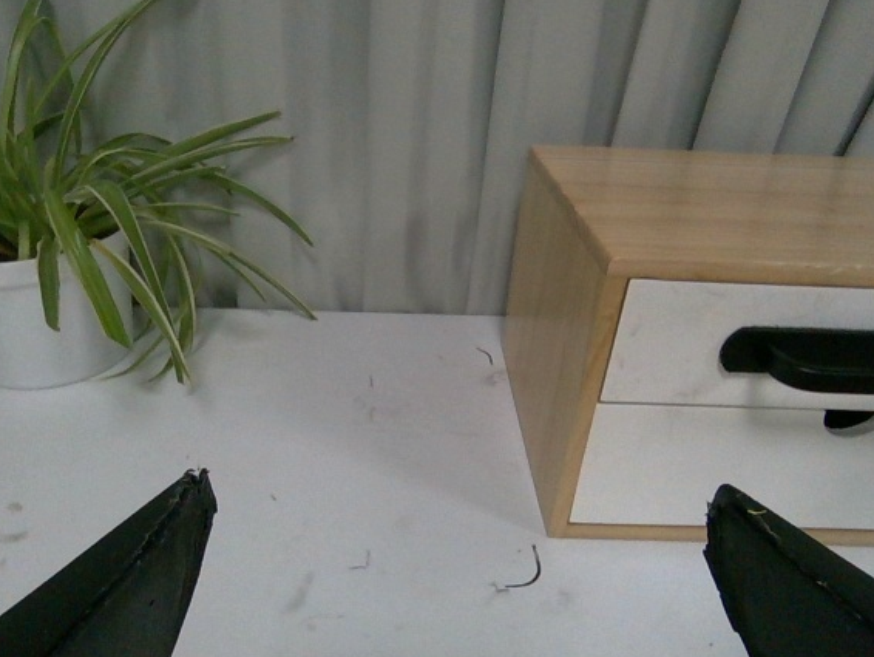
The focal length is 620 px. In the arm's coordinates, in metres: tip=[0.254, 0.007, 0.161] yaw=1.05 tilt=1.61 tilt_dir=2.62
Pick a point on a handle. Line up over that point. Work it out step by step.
Handle: pixel (811, 356)
Spot straight below the gripper: below the picture
Gap right in the picture: about 0.220 m
Gap up in the picture: about 0.209 m
Picture right, in the arm's axes = (cos(yaw), sin(yaw)) = (cos(1.05), sin(1.05)) = (0.498, 0.867)
Picture up, in the arm's axes = (-sin(yaw), cos(yaw)) = (-0.867, 0.498)
Move = gap right * picture right + gap up * picture up = 0.220 * (0.498, 0.867) + 0.209 * (-0.867, 0.498) = (-0.072, 0.295) m
Goal = tip + move = (0.254, 0.007) + (-0.072, 0.295) = (0.182, 0.302) m
Length of the move = sqrt((-0.072)^2 + 0.295^2) = 0.304 m
Already lined up (within 0.02 m)? 0.304 >= 0.02, so no
